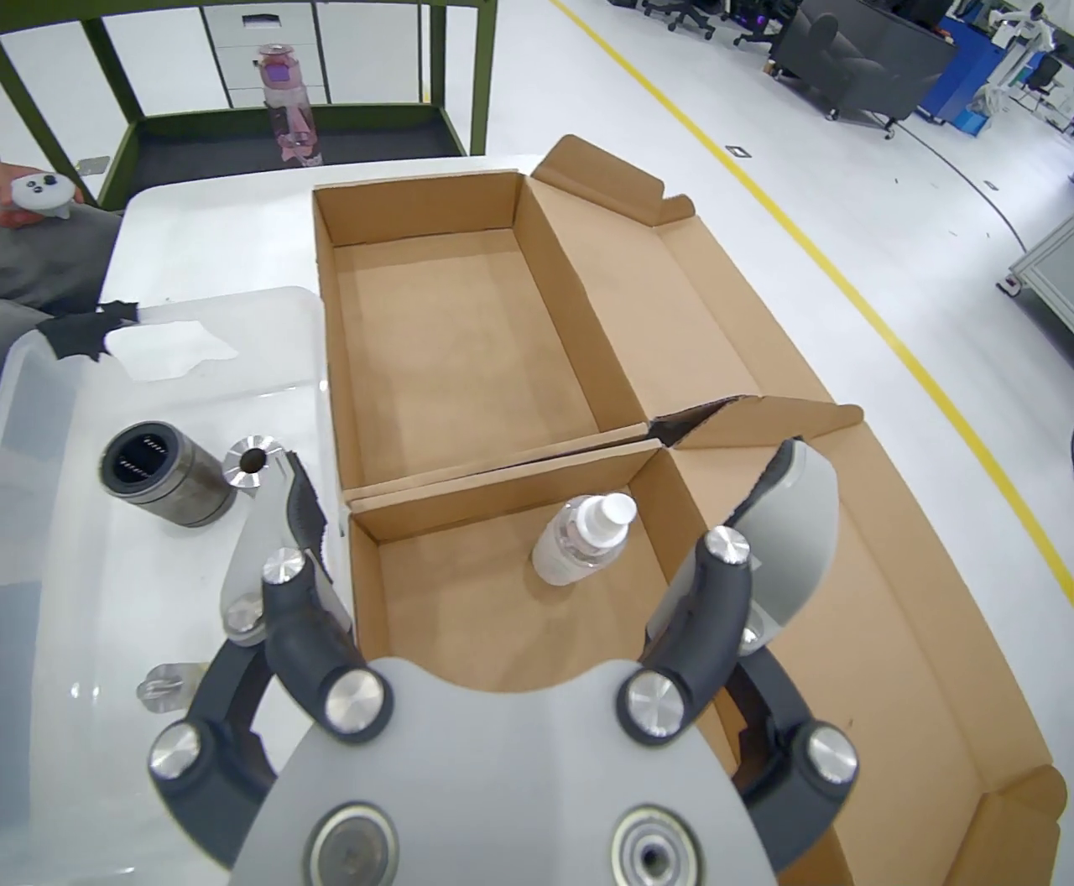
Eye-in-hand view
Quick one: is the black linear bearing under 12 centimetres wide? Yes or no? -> Yes
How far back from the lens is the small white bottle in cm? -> 20.5
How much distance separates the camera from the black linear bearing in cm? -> 23.4
